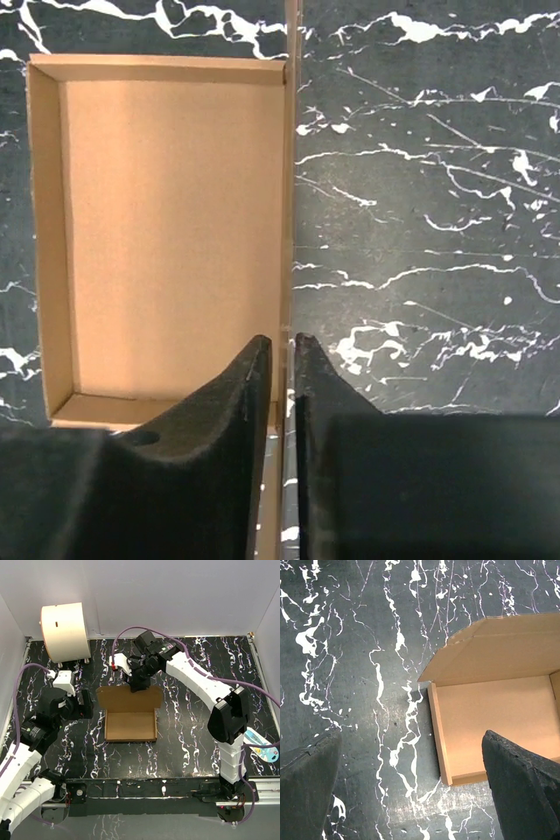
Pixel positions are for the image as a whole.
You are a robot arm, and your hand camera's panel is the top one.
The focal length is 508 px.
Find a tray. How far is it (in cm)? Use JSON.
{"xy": [167, 233], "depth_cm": 29.8}
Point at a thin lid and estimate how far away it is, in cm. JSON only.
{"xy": [288, 175], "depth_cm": 29.4}
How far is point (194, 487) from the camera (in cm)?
5.3
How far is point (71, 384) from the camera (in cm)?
31.2
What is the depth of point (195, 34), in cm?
28.2
